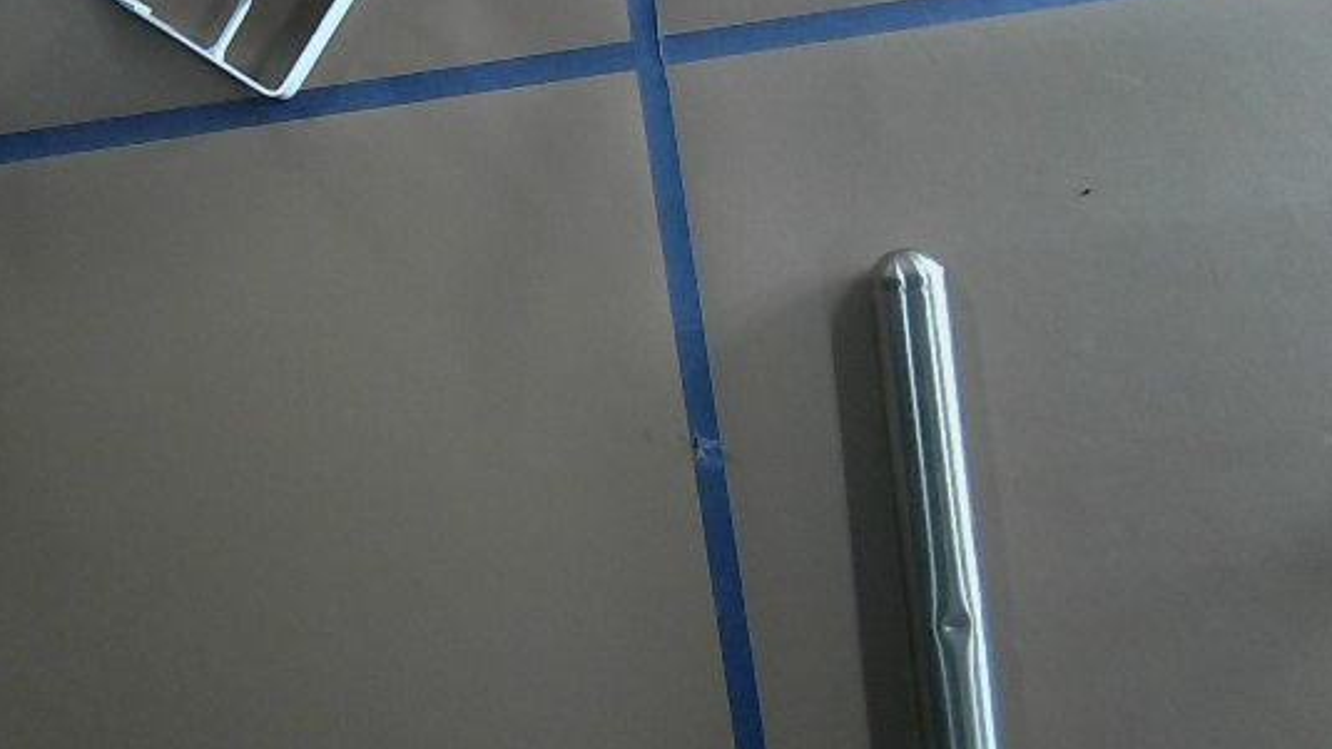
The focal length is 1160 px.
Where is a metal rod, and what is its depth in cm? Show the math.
Position in the image: (909, 282)
Edges: (905, 531), (971, 524)
Span in the image = √((971 - 905)² + (531 - 524)²) = 66 px
Physical span ≈ 2.1 cm
Distance = focal length × physical span / span in the image = 1160 × 2.1 / 66 = 36.9 cm
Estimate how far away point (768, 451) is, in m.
0.385
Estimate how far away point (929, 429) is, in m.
0.367
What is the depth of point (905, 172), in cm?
38.4
